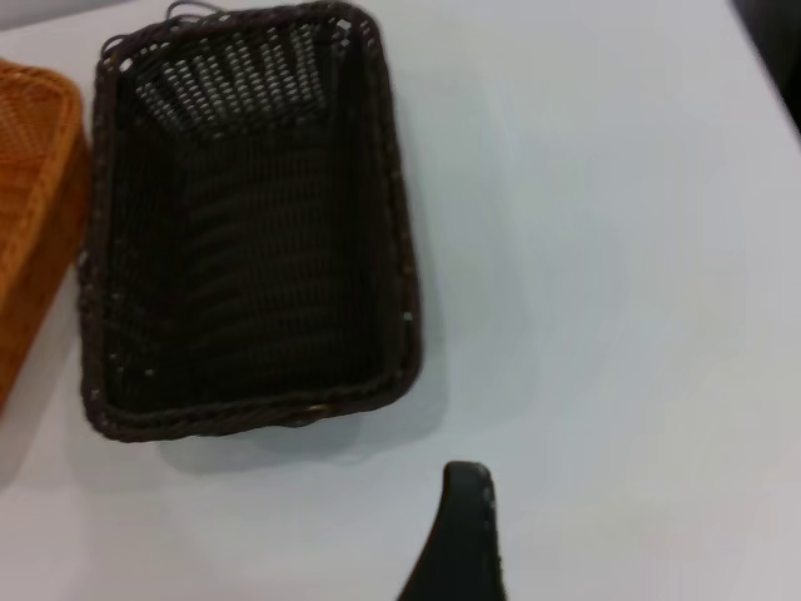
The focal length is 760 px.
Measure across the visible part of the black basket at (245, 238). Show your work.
Actual size ≈ 21.4 cm
Edges: (91, 223), (407, 214)
Apparent size = √((407 - 91)² + (223 - 214)²) = 316 px
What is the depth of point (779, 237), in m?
0.525
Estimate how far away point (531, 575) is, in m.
0.461
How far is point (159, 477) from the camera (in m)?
0.524
